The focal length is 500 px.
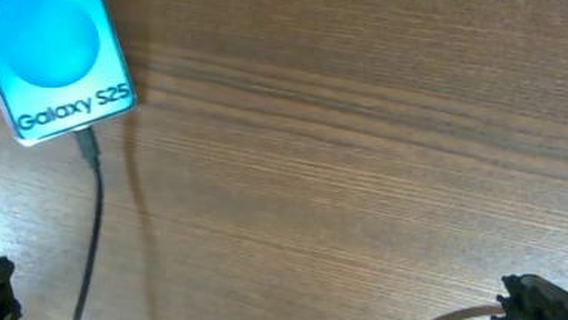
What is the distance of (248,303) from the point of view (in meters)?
0.314

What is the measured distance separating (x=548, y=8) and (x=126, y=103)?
0.236m

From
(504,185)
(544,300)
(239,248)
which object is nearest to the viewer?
(544,300)

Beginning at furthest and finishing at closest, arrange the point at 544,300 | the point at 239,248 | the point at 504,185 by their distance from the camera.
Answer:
1. the point at 239,248
2. the point at 504,185
3. the point at 544,300

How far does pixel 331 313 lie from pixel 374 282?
33 millimetres

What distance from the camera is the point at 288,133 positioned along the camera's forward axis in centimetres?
28.9

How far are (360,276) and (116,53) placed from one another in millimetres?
194

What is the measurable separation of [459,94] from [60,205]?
0.849 ft

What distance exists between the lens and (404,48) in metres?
0.267

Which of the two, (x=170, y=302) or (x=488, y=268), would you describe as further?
(x=170, y=302)

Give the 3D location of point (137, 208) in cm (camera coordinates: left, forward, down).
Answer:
(9.4, 31.9, 3.1)

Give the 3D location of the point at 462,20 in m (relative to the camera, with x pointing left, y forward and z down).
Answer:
(-0.093, 0.258, -0.073)

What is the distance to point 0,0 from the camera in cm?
25.5

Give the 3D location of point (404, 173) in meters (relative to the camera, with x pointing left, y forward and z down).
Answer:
(-0.066, 0.280, 0.007)

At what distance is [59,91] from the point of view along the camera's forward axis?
0.281m

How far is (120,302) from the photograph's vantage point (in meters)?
0.334

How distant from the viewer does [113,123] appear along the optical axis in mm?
311

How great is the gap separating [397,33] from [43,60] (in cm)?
19.8

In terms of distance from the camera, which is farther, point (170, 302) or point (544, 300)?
point (170, 302)

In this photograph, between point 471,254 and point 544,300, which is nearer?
point 544,300

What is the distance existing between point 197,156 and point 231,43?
71 mm

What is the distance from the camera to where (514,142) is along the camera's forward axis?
26.5 cm

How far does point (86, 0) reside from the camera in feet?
0.908
